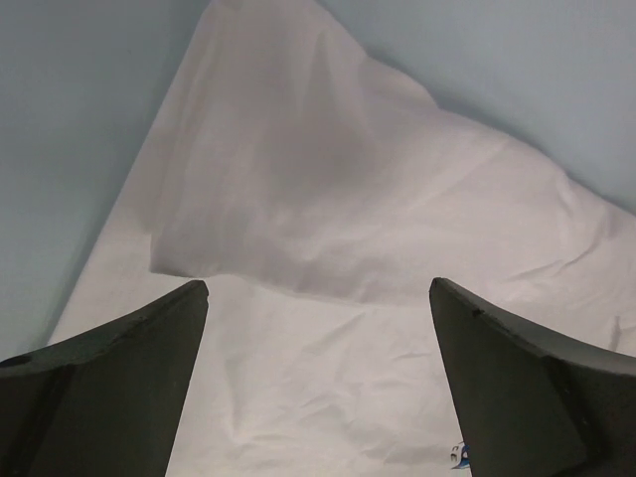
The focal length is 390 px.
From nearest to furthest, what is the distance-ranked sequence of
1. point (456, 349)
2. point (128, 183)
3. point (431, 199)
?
point (456, 349)
point (128, 183)
point (431, 199)

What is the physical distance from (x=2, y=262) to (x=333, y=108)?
0.143 meters

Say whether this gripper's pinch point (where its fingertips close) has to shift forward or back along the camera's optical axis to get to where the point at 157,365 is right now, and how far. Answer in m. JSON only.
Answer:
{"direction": "back", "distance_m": 0.045}

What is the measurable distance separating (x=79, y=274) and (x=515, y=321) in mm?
163

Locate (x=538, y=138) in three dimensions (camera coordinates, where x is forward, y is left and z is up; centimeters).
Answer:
(21.2, -11.9, 5.7)

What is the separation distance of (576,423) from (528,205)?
0.631 feet

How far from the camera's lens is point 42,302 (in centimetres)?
16.2

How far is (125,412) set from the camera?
0.088 metres

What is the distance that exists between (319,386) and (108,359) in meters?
0.188

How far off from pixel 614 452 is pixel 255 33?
0.484ft

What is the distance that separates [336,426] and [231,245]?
0.178 metres

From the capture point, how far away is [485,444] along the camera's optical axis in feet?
0.335

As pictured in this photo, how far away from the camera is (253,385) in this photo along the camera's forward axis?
229mm

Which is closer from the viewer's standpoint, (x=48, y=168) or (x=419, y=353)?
(x=48, y=168)

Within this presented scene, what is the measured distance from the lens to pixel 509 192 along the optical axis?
0.221 meters

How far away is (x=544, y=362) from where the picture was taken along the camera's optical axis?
74mm

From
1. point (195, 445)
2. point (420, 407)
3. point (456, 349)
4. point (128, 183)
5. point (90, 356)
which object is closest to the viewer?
point (90, 356)

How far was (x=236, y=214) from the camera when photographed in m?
0.167

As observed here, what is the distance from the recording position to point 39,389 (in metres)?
0.062

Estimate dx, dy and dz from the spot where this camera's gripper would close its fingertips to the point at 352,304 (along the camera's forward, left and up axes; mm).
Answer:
(69, -19, -18)

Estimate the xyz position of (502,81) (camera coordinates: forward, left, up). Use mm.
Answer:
(184, -86, 76)

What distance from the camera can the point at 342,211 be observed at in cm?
18.3

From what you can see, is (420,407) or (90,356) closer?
(90,356)

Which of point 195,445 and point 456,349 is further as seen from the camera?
point 195,445

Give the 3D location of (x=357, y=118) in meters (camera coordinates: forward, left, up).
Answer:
(0.166, -0.015, 0.053)

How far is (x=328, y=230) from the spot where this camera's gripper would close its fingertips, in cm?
4.4

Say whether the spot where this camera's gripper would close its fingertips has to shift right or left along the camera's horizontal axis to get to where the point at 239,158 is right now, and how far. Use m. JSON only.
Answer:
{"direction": "left", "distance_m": 0.031}
